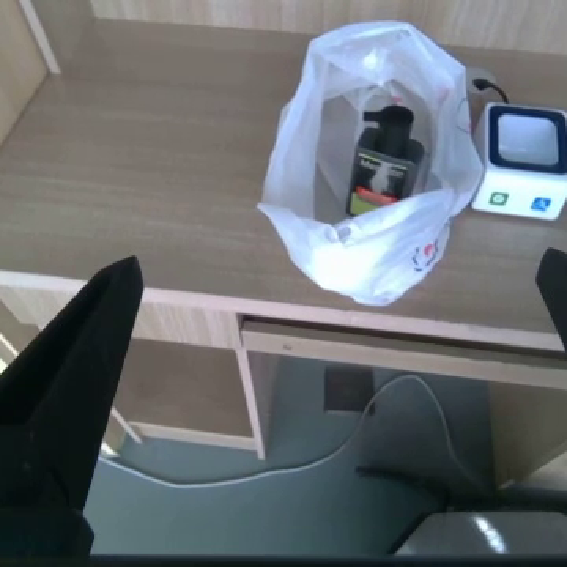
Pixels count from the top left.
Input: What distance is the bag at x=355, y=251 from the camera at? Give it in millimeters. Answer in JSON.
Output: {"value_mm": 433}
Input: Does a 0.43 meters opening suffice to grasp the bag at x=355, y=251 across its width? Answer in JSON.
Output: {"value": true}
